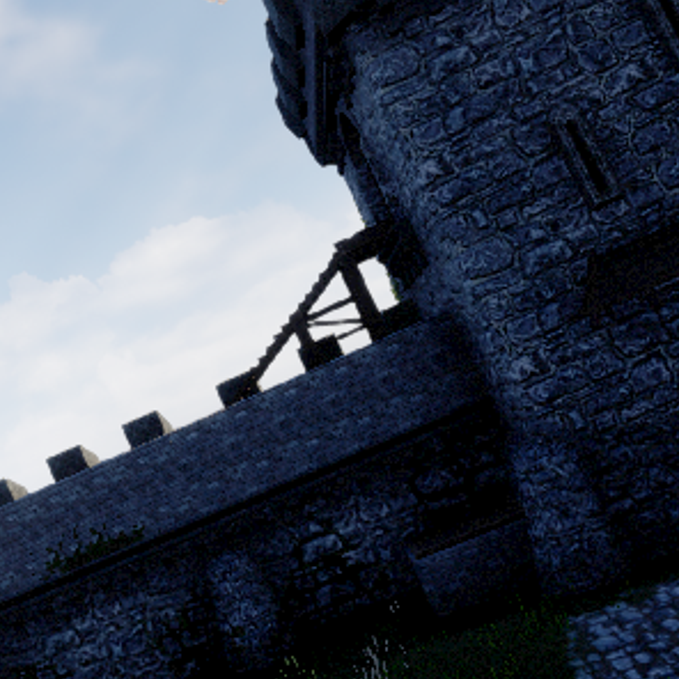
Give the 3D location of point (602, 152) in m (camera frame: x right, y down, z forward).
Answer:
(5.53, -4.04, 17.93)

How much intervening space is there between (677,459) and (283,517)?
31.4 feet

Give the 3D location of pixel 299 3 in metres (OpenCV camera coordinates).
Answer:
(-1.19, -8.51, 19.41)

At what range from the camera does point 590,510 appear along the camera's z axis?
16715 mm

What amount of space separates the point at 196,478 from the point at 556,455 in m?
9.19

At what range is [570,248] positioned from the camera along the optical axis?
17798 millimetres

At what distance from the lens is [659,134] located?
712 inches

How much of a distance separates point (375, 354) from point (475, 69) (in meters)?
7.29

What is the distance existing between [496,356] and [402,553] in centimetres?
630

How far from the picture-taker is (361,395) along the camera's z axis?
20.4m

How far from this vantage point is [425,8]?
716 inches

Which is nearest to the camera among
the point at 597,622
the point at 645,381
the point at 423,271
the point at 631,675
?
the point at 631,675

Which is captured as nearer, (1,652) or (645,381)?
(645,381)

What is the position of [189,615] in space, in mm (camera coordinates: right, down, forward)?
(-4330, 7946, 20178)

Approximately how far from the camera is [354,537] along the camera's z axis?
67.5ft

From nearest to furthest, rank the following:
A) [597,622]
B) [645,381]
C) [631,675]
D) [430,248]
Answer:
[631,675]
[597,622]
[645,381]
[430,248]

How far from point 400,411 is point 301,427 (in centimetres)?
267

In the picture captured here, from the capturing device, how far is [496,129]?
18.0 m

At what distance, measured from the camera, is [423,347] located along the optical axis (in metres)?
20.6

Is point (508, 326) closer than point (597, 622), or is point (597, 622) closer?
point (597, 622)

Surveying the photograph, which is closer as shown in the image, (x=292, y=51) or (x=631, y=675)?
(x=631, y=675)

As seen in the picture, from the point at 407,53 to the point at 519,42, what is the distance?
8.08 ft

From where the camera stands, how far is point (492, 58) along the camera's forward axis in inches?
713
